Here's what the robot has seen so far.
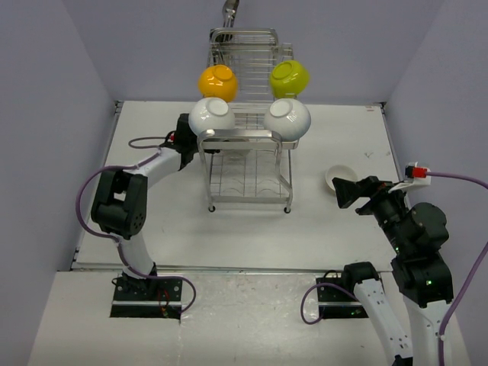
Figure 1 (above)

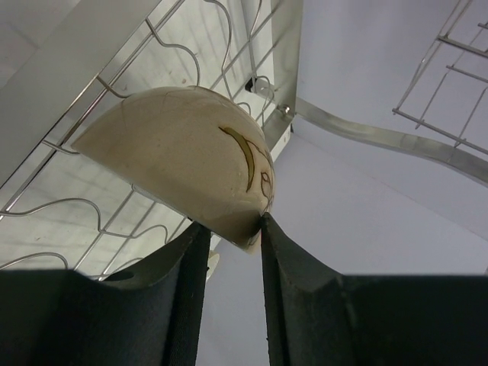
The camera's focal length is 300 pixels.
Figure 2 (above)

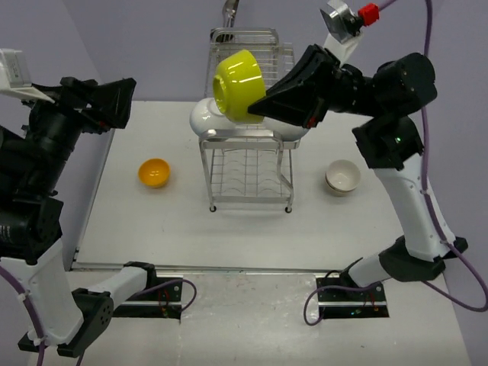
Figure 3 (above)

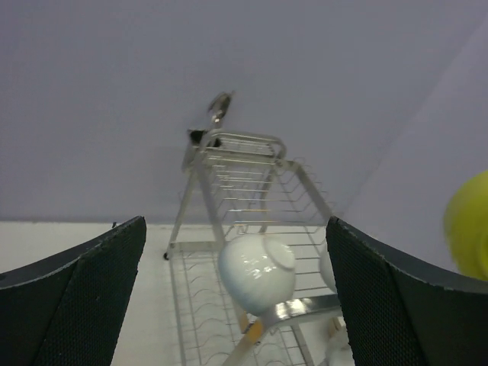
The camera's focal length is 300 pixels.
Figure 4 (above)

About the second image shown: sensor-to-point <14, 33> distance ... 15 cm
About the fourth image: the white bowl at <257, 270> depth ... 37 cm
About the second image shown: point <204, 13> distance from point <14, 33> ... 15 cm
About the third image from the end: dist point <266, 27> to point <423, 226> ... 71 cm
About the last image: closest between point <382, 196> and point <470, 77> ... point <470, 77>
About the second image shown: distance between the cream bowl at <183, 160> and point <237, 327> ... 74 cm
